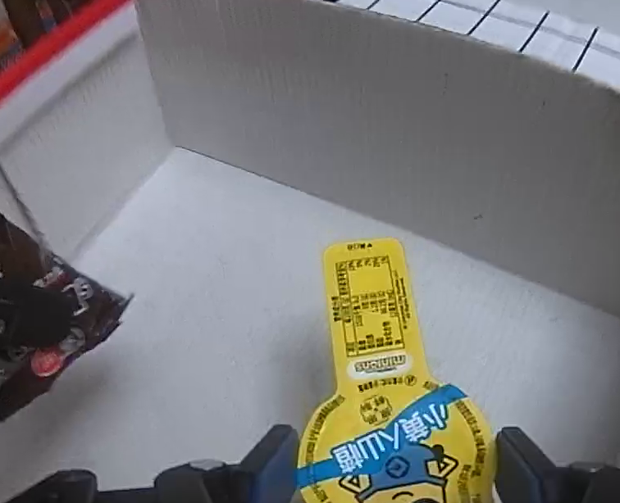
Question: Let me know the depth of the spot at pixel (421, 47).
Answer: 0.215 m

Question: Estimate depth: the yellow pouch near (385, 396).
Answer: 0.150 m

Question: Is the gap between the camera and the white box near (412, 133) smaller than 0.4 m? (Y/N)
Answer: Y

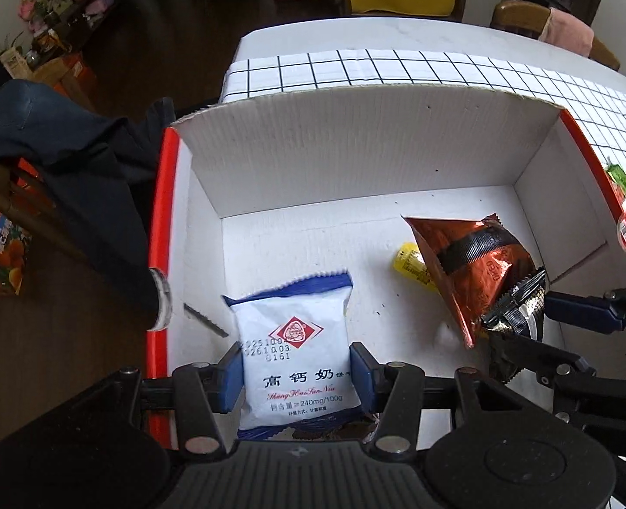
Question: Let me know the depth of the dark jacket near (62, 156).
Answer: 0.454 m

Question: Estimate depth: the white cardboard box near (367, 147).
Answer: 0.214 m

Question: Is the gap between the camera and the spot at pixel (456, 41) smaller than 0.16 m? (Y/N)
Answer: N

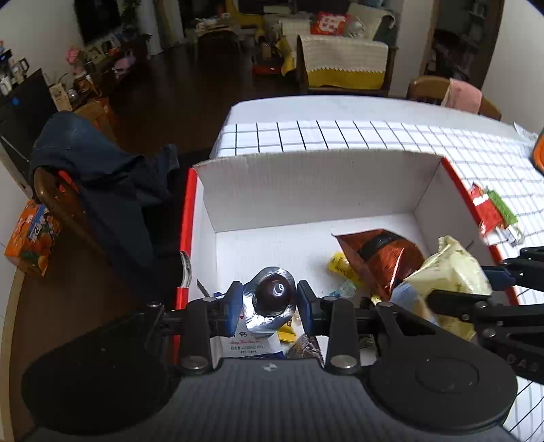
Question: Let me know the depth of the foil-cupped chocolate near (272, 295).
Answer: 0.150 m

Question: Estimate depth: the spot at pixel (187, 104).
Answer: 1.974 m

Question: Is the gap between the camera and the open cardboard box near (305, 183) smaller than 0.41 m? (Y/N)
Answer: Y

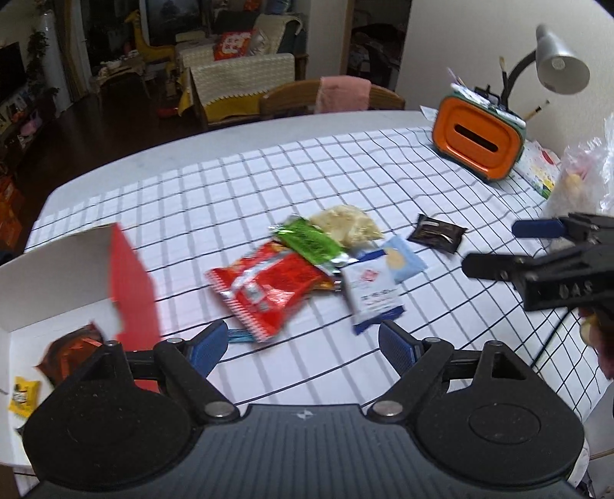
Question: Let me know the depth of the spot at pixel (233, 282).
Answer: 0.293 m

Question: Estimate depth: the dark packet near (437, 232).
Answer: 0.365 m

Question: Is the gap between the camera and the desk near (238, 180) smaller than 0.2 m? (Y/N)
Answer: N

